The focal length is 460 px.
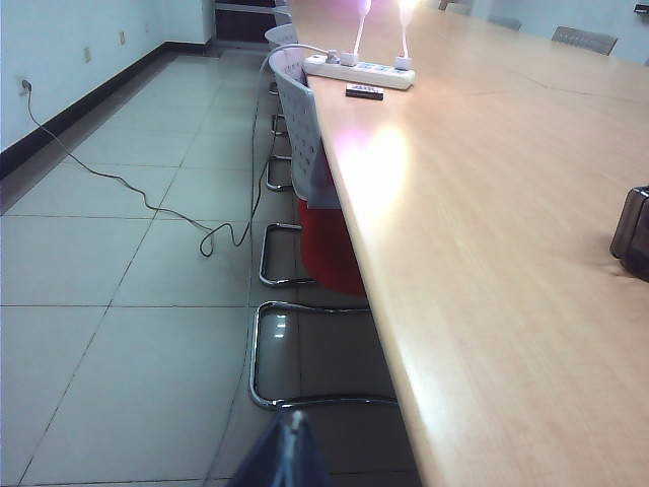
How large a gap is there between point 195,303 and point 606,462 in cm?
147.3

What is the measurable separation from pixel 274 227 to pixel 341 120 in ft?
4.17

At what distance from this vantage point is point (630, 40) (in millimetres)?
2030

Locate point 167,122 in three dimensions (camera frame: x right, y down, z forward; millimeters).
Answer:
(-1168, -865, 3267)

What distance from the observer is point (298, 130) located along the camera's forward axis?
83.5 centimetres

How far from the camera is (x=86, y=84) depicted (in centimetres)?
324.4

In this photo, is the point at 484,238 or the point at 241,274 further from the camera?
the point at 241,274

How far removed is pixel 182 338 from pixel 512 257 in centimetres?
121.3

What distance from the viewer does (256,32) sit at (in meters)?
5.79

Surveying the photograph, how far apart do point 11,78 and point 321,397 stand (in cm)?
234.0

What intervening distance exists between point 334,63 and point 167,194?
1420 millimetres

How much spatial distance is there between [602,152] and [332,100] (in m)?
0.52

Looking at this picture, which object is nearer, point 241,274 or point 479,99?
point 479,99

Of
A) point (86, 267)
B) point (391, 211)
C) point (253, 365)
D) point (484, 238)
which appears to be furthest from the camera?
point (86, 267)

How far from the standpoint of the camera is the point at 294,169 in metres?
0.91

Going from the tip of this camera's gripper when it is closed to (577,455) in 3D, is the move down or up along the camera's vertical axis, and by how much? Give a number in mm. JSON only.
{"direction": "down", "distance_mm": 79}

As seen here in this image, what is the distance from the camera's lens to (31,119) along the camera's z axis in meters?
2.57

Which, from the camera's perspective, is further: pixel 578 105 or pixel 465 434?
pixel 578 105

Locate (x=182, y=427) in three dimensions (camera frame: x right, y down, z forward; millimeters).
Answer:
(-379, 459, 1160)

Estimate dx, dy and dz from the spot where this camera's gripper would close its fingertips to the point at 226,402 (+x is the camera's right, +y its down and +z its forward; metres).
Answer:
(-0.276, 0.385, 1.143)

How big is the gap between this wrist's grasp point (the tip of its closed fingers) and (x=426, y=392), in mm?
212

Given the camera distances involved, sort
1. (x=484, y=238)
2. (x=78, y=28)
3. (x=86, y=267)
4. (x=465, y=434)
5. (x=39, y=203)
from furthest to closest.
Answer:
(x=78, y=28) > (x=39, y=203) > (x=86, y=267) > (x=484, y=238) > (x=465, y=434)

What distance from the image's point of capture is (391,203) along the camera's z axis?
1.758 ft

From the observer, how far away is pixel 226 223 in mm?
2087

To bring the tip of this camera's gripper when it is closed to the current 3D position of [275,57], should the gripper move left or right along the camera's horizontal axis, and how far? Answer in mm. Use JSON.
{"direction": "left", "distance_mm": 114}

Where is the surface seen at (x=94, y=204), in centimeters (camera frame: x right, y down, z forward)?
(-110.2, -18.6, 214.0)

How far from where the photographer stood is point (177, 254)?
183.9 cm
